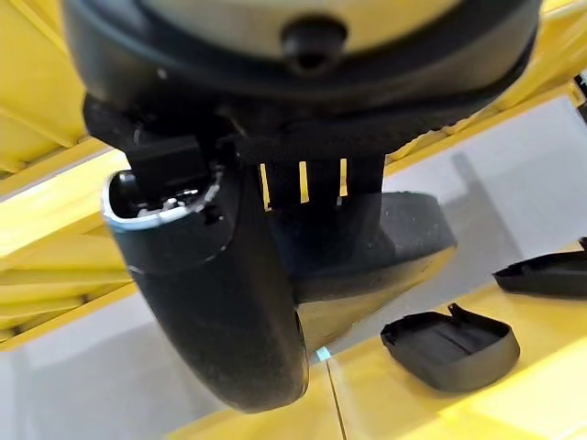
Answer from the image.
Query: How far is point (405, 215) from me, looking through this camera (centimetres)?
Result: 9.0 centimetres
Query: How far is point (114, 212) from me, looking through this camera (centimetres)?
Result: 5.3 centimetres
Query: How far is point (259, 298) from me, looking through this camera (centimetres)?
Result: 6.1 centimetres
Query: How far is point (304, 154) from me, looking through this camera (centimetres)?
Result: 6.1 centimetres
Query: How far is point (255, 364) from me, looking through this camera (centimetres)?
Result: 7.0 centimetres
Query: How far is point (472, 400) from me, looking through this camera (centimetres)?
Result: 30.0 centimetres
